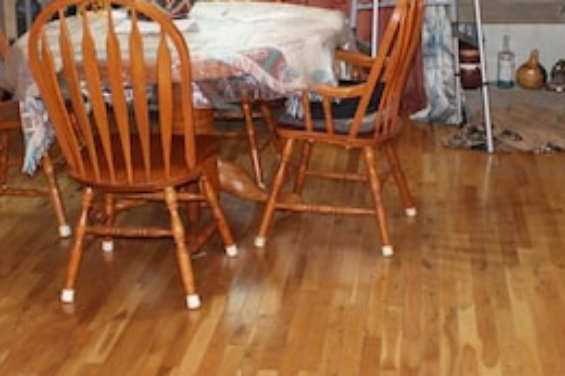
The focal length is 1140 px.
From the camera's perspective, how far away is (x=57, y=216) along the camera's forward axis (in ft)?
14.4

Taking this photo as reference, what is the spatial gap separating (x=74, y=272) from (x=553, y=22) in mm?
3011

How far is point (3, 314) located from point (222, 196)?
1.38 meters

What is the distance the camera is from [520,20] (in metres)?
5.65

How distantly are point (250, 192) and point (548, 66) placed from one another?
2.44m

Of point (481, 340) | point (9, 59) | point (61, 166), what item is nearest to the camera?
point (481, 340)

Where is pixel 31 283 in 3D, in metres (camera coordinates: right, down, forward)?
(-0.85, 0.32, 3.89)

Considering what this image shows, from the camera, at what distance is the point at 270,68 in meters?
3.89

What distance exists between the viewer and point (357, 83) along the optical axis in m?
4.44

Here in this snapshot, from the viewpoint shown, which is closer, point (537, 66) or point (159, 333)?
point (159, 333)

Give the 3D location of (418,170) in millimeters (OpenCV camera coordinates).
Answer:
(604, -79, 5066)

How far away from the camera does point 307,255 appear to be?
4.10 meters

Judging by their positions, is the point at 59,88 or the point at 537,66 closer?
the point at 59,88

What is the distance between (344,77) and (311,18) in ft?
1.85

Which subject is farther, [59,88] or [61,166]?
[61,166]

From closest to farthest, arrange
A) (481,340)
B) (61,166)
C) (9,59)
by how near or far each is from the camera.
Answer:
(481,340) → (9,59) → (61,166)

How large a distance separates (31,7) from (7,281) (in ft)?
8.40

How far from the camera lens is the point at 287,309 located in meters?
3.65

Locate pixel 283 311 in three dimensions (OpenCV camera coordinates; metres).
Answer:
(0.00, 0.39, 3.63)

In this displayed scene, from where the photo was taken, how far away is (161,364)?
3302 millimetres

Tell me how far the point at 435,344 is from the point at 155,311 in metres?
0.90

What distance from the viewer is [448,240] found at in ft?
13.8

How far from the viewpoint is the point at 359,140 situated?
3.99 m
